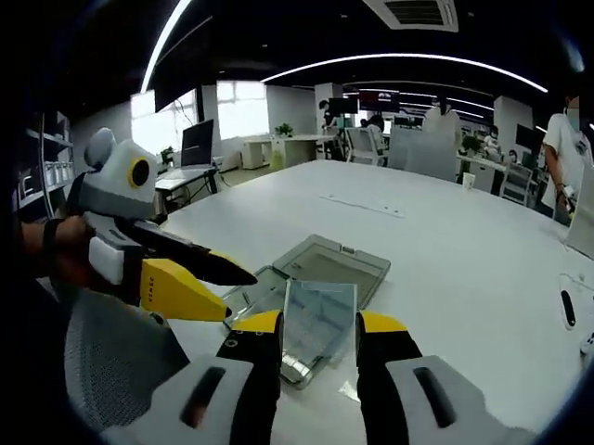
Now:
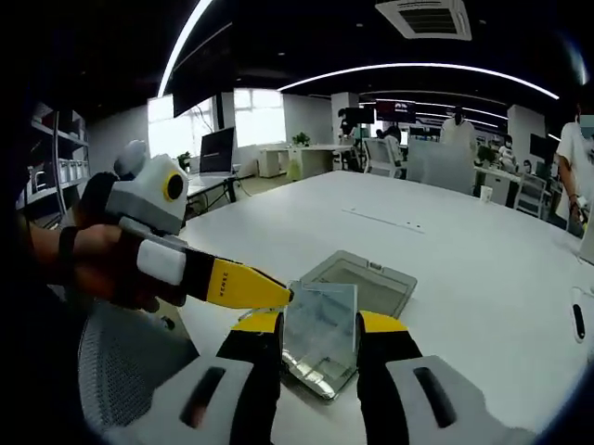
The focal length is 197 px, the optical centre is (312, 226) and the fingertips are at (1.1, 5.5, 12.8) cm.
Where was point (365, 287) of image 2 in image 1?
[338, 271]
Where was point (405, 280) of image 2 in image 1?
[378, 263]
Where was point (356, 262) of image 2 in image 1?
[329, 247]
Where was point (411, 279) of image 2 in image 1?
[385, 262]
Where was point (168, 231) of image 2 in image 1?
[138, 218]
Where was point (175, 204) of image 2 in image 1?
[142, 190]
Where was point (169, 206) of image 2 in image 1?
[135, 193]
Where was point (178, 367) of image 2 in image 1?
[163, 360]
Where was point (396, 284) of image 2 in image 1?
[370, 267]
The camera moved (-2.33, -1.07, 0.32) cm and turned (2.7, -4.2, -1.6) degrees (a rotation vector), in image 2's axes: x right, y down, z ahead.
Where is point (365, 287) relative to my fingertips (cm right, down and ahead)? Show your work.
Same point in image 1: (338, 271)
Lens distortion: too large to triangulate
Depth by eye: about 30.1 cm
Right of the camera: about 8.6 cm
Down from the camera: about 10.0 cm
Offset = (right, down, depth) - fingertips = (8.6, 10.0, 30.1) - (1.1, 5.5, 12.8) = (7.5, 4.5, 17.3) cm
Between the fingers? no
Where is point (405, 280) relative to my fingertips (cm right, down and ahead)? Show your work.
Same point in image 1: (378, 263)
Lens distortion: too large to triangulate
Depth by eye: about 29.3 cm
Right of the camera: about 15.4 cm
Down from the camera: about 9.0 cm
Offset = (right, down, depth) - fingertips = (15.4, 9.0, 29.3) - (1.1, 5.5, 12.8) = (14.3, 3.5, 16.5) cm
Between the fingers? no
